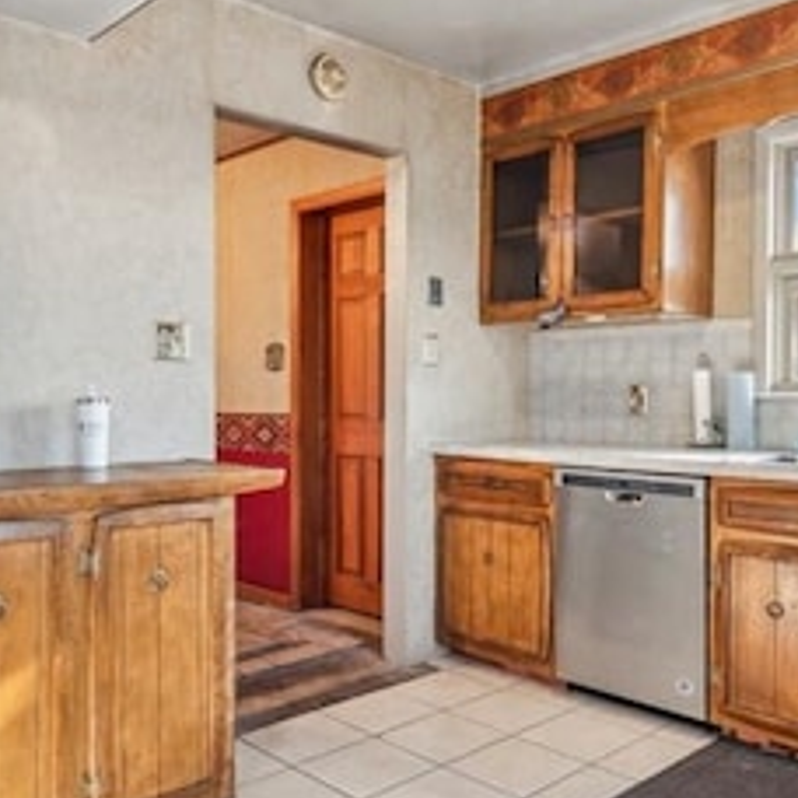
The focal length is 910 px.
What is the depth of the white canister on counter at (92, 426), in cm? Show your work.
Opposite edges: (92, 392), (92, 470)
Real size ≈ 22.9 cm
Size in pixels = 470 - 392 = 78 px
Depth = focal length · real size / size in pixels = 910 · 22.9 / 78 = 267.2 cm
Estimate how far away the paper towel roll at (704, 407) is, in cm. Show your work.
Opposite edges: (703, 358), (706, 446)
Real size ≈ 35.3 cm
Size in pixels = √((706 - 703)² + (446 - 358)²) = 88 px
Depth = focal length · real size / size in pixels = 910 · 35.3 / 88 = 365.0 cm
